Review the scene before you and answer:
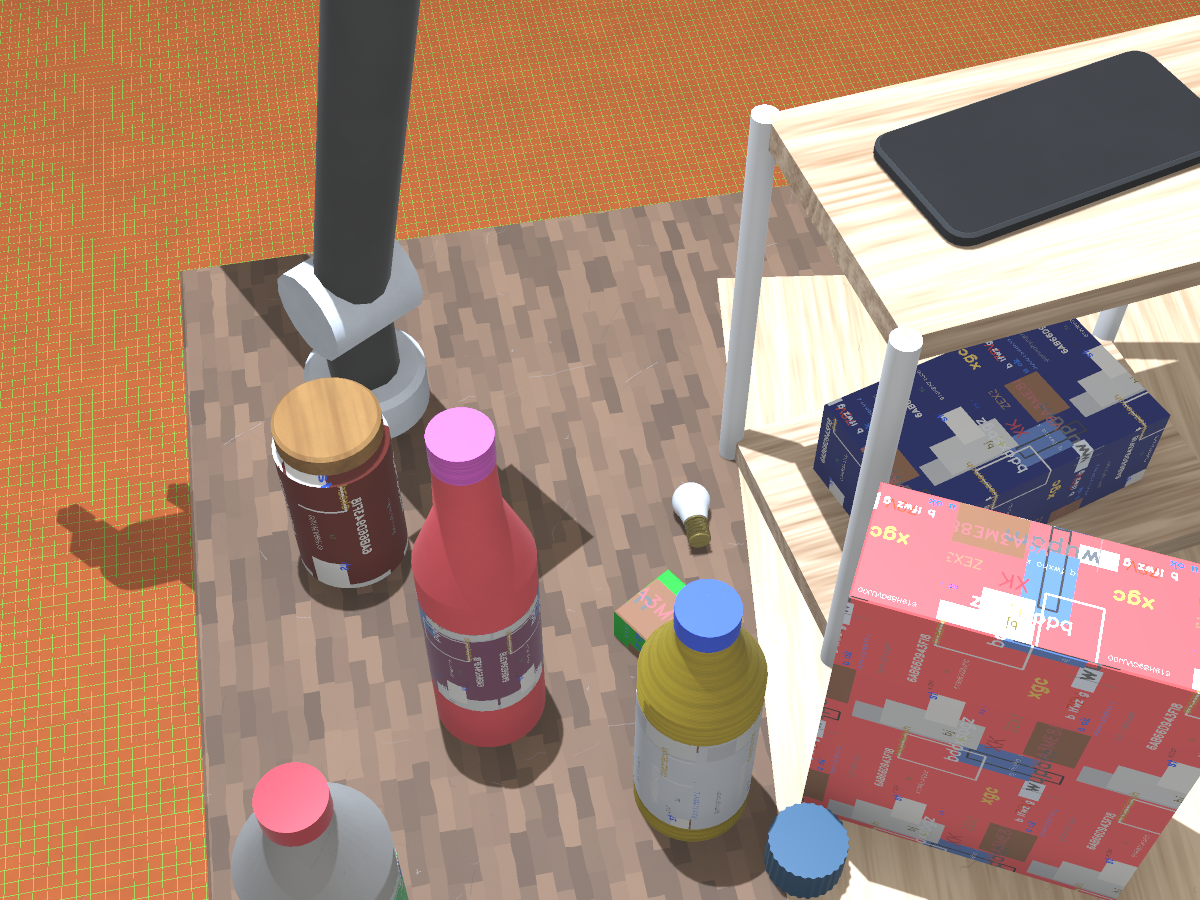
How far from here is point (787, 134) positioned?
2.389 ft

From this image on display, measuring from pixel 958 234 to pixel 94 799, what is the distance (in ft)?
3.85

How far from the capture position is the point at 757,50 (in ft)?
7.45

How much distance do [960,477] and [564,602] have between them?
0.762 feet

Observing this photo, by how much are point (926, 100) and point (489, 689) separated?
362 mm

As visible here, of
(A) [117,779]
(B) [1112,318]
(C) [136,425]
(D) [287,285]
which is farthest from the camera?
(C) [136,425]

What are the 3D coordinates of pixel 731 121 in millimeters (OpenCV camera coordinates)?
(186, -465, 2173)

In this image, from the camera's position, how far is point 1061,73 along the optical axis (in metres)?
0.76

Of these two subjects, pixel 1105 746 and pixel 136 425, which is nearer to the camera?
pixel 1105 746

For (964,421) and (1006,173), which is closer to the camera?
(1006,173)

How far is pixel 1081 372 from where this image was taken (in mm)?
880

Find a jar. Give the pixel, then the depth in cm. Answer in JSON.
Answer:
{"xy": [339, 481], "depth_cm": 80.1}

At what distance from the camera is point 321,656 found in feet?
2.81

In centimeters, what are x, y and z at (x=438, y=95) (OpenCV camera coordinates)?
(-23.3, -51.1, 220.9)

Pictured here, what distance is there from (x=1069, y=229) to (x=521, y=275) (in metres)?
0.44

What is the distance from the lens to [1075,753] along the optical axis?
674mm

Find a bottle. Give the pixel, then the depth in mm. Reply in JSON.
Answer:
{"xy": [698, 715], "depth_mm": 689}

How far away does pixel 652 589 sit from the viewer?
2.795 feet

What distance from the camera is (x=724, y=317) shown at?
3.324ft
